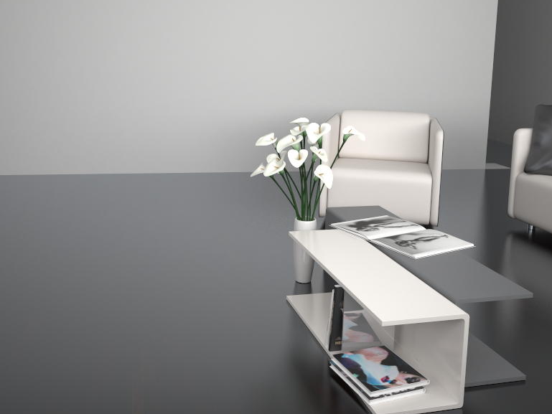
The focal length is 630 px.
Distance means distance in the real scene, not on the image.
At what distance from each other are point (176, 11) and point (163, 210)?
1986mm

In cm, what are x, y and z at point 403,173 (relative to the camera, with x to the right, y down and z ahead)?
(80, -21, 398)

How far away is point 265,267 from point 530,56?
19.5 ft

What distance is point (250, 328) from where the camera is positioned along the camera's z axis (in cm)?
261

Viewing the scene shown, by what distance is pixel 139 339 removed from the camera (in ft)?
8.17

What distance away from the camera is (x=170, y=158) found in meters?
5.67

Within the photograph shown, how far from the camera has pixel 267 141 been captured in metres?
2.93

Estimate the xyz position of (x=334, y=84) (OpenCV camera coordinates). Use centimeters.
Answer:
(55, -115, 585)

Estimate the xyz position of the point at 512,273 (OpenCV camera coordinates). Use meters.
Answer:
(1.24, 0.34, 3.37)

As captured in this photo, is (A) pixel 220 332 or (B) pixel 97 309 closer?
(A) pixel 220 332

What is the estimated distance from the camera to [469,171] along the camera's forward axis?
246 inches

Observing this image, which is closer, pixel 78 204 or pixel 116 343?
pixel 116 343

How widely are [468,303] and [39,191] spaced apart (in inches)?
131

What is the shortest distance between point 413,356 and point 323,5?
405 cm

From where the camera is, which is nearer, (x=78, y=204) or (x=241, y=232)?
(x=241, y=232)

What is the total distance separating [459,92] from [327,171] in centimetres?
380

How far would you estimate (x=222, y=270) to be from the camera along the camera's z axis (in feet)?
10.7

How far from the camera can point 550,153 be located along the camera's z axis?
401 centimetres

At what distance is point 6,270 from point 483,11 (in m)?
4.94

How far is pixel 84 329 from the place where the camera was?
255 centimetres

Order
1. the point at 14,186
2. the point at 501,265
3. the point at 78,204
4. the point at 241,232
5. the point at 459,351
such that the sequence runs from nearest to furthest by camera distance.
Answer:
the point at 459,351
the point at 501,265
the point at 241,232
the point at 78,204
the point at 14,186

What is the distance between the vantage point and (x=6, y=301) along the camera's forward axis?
9.16 ft

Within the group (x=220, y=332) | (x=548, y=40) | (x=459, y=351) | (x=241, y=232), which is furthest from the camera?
(x=548, y=40)
